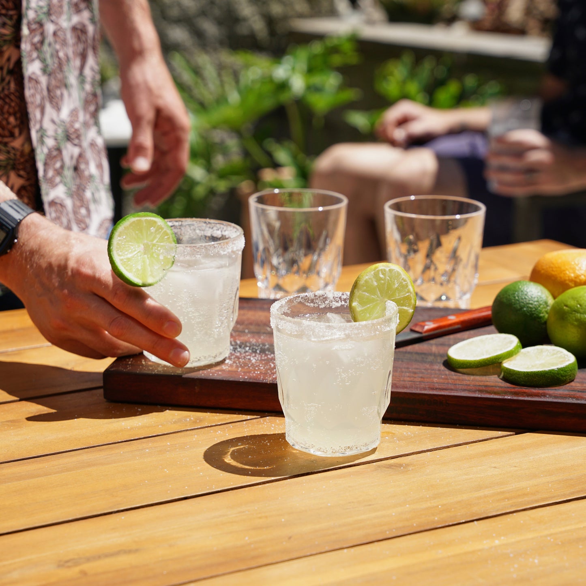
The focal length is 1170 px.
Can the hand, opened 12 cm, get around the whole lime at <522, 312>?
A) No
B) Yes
B) Yes

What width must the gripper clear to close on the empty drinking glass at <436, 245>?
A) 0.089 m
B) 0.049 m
A) 0.089 m

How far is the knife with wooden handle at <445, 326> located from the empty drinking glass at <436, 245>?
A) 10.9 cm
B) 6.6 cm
A) 10.9 cm

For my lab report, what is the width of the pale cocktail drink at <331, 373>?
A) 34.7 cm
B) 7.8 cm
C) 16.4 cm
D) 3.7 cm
B) 7.8 cm

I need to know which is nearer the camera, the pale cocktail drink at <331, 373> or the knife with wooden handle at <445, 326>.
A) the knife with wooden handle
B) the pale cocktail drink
B) the pale cocktail drink

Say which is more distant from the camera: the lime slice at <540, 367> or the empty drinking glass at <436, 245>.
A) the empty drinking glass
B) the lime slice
A) the empty drinking glass

